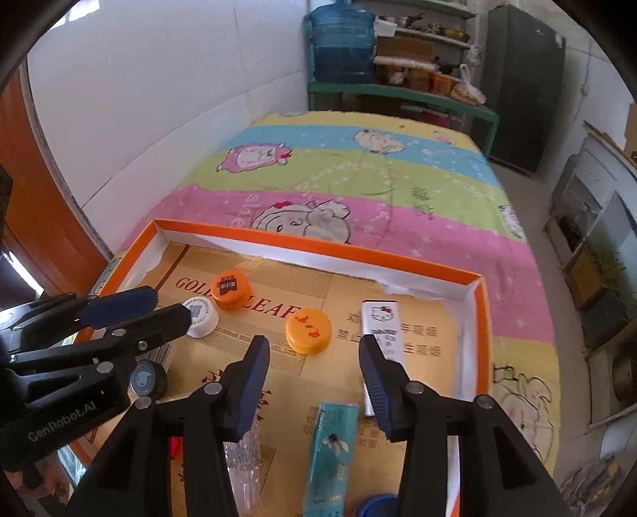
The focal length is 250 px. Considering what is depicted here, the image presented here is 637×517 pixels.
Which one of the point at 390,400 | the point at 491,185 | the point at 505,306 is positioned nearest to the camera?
the point at 390,400

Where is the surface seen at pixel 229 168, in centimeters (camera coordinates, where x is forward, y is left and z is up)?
(32.3, 13.1, 16.3)

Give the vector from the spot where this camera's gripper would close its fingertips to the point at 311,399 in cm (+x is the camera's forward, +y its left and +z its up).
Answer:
(0.7, 0.4, -3.8)

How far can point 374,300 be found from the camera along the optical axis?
16.5cm

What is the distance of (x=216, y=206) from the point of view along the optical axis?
26.3 centimetres

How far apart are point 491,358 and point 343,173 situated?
26.6 centimetres

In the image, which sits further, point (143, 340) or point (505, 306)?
point (505, 306)

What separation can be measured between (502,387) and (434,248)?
0.14 meters

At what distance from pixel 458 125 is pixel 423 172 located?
1.92 meters

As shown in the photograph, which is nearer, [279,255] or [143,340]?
[143,340]

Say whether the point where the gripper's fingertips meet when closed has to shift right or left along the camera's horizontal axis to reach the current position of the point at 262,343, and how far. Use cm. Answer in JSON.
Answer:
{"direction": "left", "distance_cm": 2.7}

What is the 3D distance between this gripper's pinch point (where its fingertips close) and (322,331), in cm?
2.3

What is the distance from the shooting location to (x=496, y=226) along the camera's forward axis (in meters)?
0.23

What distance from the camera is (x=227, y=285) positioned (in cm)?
17.6

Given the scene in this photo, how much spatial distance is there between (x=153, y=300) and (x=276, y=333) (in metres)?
0.09

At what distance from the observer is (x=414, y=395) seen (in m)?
0.07

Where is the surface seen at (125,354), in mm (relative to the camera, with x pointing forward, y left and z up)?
(78, 83, -33)

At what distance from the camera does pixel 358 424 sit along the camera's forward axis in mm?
126

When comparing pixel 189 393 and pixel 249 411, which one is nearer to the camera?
pixel 249 411

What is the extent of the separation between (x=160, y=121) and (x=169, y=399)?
0.36m

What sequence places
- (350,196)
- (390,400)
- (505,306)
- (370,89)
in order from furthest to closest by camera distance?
(370,89)
(350,196)
(505,306)
(390,400)

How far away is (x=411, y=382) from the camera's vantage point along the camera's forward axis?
80 mm

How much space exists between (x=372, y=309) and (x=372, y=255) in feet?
0.12

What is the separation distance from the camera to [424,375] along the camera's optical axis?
140 mm

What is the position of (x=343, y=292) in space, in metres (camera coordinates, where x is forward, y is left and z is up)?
(0.183, -0.020, -0.011)

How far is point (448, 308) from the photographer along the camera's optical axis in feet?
0.55

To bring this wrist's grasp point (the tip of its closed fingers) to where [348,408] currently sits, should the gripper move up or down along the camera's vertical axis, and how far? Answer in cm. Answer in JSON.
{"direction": "down", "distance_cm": 3.6}
